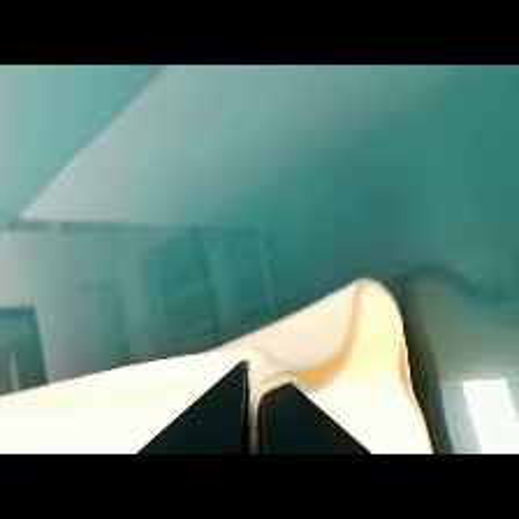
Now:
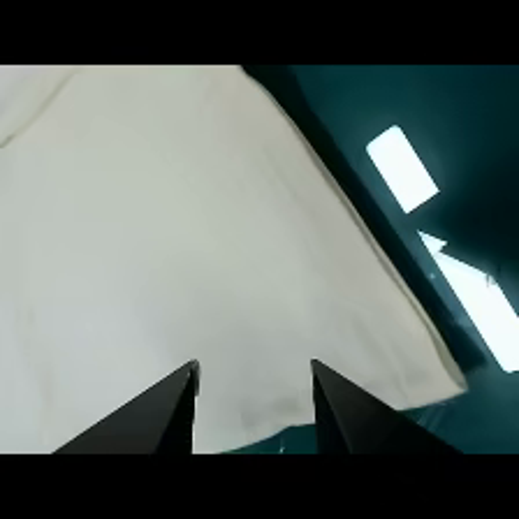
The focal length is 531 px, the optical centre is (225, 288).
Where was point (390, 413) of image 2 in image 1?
on the gripper
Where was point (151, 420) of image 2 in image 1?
on the gripper
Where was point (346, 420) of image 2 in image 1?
on the gripper
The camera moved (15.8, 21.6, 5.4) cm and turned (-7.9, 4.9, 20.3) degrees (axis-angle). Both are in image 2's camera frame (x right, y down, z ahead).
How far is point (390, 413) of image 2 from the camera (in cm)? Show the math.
Match in image 1: it moves with the camera, so can't triangulate
Estimated depth ≈ 12.3 cm
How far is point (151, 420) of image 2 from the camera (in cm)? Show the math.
Match in image 1: it moves with the camera, so can't triangulate
Estimated depth ≈ 12.4 cm
